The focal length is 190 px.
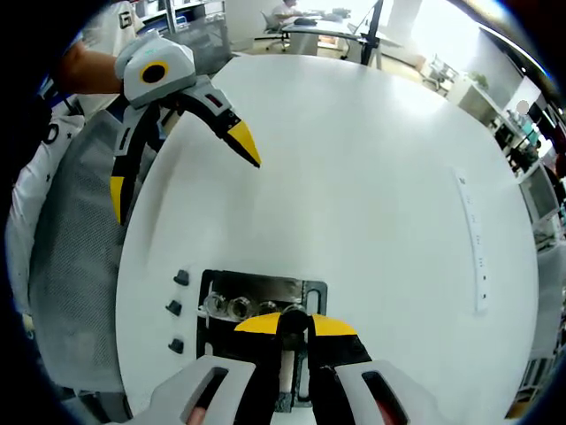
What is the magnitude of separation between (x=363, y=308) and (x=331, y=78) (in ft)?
1.67

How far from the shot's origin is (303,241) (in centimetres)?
21.5

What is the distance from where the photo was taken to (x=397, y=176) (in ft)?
0.85

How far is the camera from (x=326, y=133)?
0.28 metres

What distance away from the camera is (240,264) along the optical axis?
202mm

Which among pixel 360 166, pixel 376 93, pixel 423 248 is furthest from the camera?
pixel 376 93

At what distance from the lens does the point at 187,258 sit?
20.1 centimetres

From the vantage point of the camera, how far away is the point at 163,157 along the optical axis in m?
0.26

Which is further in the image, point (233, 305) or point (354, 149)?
point (354, 149)

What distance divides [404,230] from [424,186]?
10.5cm

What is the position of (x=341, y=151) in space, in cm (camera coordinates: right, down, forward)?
(7.7, -11.2, 26.8)

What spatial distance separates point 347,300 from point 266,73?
521 mm

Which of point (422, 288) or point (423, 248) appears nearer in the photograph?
point (422, 288)

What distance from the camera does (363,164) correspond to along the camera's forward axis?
261 millimetres

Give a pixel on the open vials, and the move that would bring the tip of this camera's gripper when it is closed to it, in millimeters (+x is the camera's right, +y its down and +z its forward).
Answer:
(241, 307), offset (-45, 7, 15)

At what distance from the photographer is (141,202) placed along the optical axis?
226 millimetres

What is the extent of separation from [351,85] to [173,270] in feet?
1.75

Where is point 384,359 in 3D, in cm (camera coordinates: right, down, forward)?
(11.2, 16.2, 16.4)
